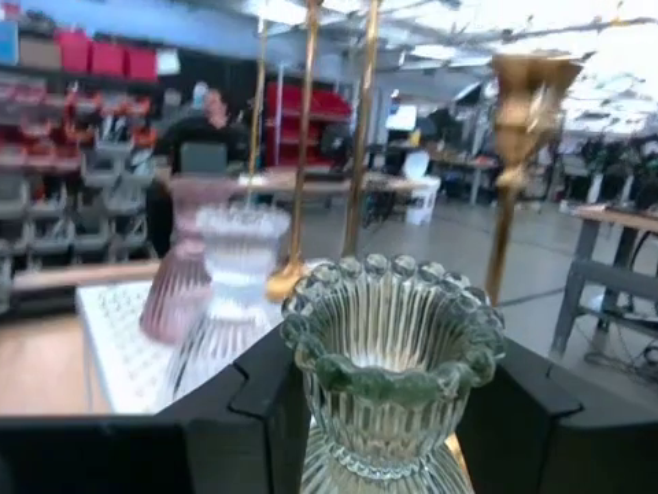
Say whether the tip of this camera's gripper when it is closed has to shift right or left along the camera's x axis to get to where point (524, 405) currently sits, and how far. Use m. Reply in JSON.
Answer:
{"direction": "right", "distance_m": 0.018}

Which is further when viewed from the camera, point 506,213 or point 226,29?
point 226,29

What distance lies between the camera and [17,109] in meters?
1.80

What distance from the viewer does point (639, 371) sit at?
233.0cm

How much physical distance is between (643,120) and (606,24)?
1057 mm

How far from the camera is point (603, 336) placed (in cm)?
271.0

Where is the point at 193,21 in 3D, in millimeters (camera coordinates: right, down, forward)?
(-1269, -2118, 4169)

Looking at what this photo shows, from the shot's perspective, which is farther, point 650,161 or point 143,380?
point 650,161

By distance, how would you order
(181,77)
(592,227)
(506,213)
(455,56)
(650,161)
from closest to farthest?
1. (506,213)
2. (592,227)
3. (650,161)
4. (181,77)
5. (455,56)

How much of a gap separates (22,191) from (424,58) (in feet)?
14.61

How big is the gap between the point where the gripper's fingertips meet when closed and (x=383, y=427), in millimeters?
35

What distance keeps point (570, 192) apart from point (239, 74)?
4.47m

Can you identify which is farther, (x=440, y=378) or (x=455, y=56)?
(x=455, y=56)

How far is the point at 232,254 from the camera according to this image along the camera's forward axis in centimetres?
18.1

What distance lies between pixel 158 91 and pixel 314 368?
223.3cm

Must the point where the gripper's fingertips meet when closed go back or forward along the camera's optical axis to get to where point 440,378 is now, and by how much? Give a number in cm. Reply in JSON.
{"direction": "back", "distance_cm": 3.7}

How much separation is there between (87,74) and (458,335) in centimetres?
221.3

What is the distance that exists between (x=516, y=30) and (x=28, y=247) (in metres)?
4.87

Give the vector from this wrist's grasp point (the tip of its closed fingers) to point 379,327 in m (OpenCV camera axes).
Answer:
(0.000, -0.002, -0.012)

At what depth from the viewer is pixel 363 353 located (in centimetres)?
9.9

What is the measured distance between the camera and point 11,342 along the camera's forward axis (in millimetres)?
490

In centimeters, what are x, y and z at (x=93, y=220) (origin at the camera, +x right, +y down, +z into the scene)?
(-107.1, -12.1, 201.8)

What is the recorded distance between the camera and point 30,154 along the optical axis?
1856mm

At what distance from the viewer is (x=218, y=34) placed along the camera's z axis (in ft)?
14.07

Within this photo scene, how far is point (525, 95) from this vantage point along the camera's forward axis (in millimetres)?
154

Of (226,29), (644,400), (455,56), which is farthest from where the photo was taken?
(455,56)

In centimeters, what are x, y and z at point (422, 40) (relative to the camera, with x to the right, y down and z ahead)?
(105.7, -232.2, 499.9)
